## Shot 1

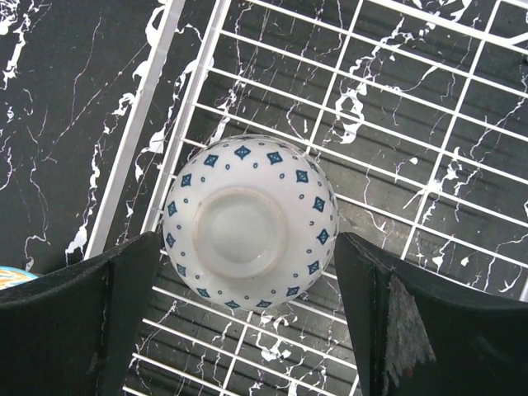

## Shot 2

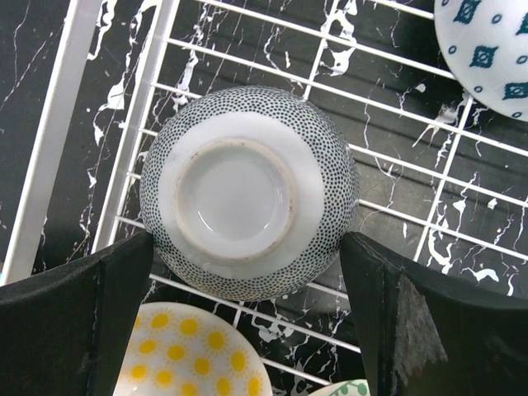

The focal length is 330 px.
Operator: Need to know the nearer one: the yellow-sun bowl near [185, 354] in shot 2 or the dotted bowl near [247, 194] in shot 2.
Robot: Looks like the dotted bowl.
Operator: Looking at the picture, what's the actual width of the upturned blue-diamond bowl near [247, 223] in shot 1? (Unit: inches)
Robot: Roughly 4.1 inches.
